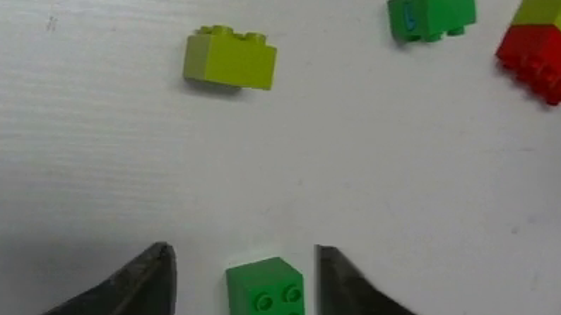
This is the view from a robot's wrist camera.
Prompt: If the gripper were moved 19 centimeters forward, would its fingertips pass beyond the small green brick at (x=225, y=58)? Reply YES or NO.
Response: YES.

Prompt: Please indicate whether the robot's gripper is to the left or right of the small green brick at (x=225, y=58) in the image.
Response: Right.

